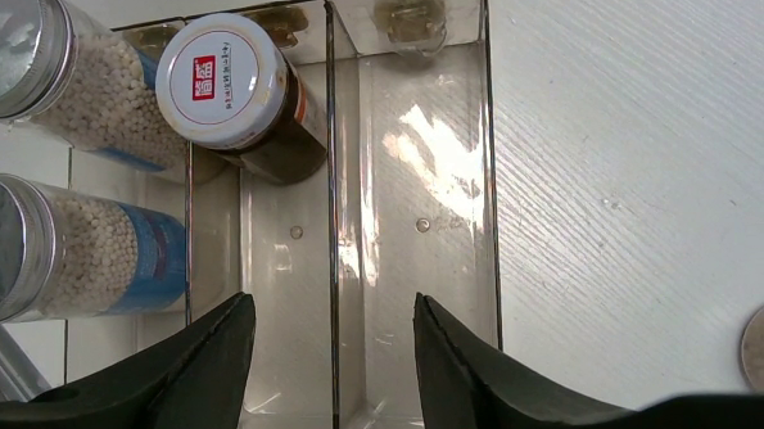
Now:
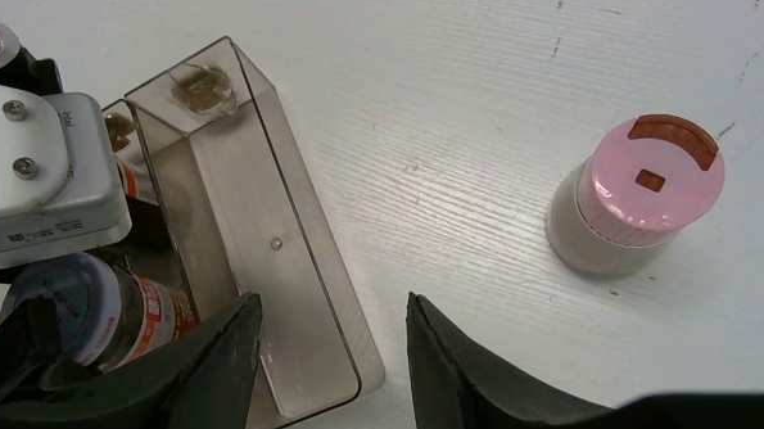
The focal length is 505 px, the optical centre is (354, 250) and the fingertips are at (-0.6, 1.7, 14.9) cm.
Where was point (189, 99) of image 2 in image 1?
[394, 24]
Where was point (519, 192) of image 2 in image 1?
[724, 280]
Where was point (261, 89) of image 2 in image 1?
[478, 40]
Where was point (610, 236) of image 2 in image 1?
out of view
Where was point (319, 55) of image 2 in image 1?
[552, 26]
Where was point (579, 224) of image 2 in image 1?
out of view
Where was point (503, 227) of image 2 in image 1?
[691, 314]
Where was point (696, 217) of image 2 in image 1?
out of view
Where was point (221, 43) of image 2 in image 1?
out of view
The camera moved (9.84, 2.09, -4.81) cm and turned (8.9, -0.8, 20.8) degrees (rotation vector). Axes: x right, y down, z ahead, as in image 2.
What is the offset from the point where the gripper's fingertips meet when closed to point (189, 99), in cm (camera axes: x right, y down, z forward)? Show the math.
Same point in image 1: (394, 24)
Lens distortion: small
Corrected for the turn = (394, 24) rotated by (-8.9, 0.8, -20.8) degrees = (334, 110)
Disparity in x = 334 - 189 = 145 px
Pixels from centre = 334 - 354 = -20 px
Depth = (focal length * move right - pixels from centre * move ahead) / disparity = (505 * 9.84 - (-20) * (-4.81)) / 145 = (4969.2 - 96.2) / 145 = 4873 / 145 = 33.6 cm
Right of the camera = (x - centre x) * depth / focal length = (189 - 354) * 33.6 / 505 = -11.0 cm
Down from the camera = (y - centre y) * depth / focal length = (99 - 250) * 33.6 / 505 = -10.0 cm
From the fingertips = (right, down, depth) - fingertips = (-11.0, -10.0, 33.6) - (-0.6, 1.7, 14.9) = (-10.4, -11.7, 18.7) cm
Is that point where the fingertips would close? no
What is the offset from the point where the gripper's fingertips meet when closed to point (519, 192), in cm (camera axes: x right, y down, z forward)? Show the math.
Same point in image 1: (724, 280)
Lens distortion: small
Corrected for the turn = (724, 280) rotated by (-8.9, 0.8, -20.8) degrees = (735, 221)
Disparity in x = 735 - 519 = 216 px
Pixels from centre = 735 - 354 = 381 px
Depth = (focal length * move right - pixels from centre * move ahead) / disparity = (505 * 9.84 - 381 * (-4.81)) / 216 = (4969.2 - (-1832.61)) / 216 = 6801.81 / 216 = 31.5 cm
Right of the camera = (x - centre x) * depth / focal length = (519 - 354) * 31.5 / 505 = 10.3 cm
Down from the camera = (y - centre y) * depth / focal length = (192 - 250) * 31.5 / 505 = -3.6 cm
From the fingertips = (right, down, depth) - fingertips = (10.3, -3.6, 31.5) - (-0.6, 1.7, 14.9) = (10.9, -5.3, 16.6) cm
Is that point where the fingertips would close? no
